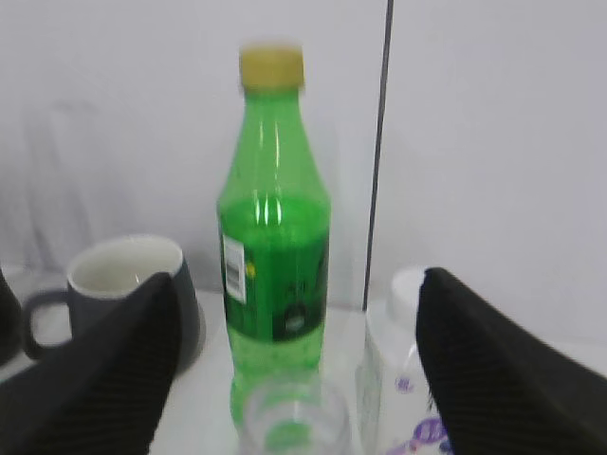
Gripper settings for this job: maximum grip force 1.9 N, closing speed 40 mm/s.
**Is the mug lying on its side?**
No, it's upright.

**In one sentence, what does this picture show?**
It shows a gripper's view of a green bottle, a mug and some pale containers on a light surface.

**the spot at (394, 145) further than 9 inches from cam
(Y/N)**
Y

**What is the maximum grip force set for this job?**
1.9 N

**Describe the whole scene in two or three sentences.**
A green bottle with a yellowish cap stands in the middle of a pale surface, with a white mug with a dark handle to its left and a white bottle-like container with purple markings to its right. Another pale, rounded object is partly visible at the bottom, in front of the green bottle. Two dark, blurry gripper fingers reach in from the lower corners, and the background is a plain light wall or panel.

